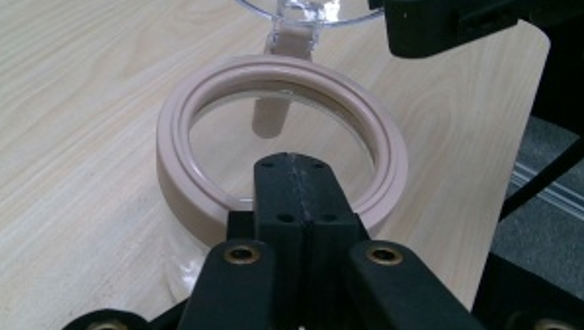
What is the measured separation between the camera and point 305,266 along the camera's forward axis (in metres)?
0.084

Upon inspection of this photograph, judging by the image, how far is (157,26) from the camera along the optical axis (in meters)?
0.314

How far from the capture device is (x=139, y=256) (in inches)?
7.78

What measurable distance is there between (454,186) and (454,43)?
144 millimetres

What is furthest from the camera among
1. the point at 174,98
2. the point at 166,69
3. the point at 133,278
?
the point at 166,69

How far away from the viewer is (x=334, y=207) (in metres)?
0.090

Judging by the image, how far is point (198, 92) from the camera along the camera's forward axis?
0.141m

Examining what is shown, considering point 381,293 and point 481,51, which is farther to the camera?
point 481,51

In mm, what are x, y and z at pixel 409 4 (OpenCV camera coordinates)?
(36, -50, 138)

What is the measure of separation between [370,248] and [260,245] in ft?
0.066

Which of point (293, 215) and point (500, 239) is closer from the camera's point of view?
point (293, 215)

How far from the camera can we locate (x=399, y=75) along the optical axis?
1.095ft

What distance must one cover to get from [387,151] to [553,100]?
129.4cm

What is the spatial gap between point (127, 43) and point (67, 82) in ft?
0.179

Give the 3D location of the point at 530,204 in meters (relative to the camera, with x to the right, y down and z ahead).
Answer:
(0.644, 0.108, 1.194)

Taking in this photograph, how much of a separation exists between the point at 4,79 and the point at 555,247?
4.052 feet

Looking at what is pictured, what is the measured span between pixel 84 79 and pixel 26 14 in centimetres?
8.3

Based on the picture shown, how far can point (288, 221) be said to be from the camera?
8.7cm

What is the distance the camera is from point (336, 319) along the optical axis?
83mm

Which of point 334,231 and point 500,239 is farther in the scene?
point 500,239

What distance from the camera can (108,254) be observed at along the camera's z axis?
0.638 feet

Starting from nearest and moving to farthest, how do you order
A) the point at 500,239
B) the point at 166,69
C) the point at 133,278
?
the point at 133,278 → the point at 166,69 → the point at 500,239

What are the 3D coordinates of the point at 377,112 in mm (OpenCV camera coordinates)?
(30, -18, 154)
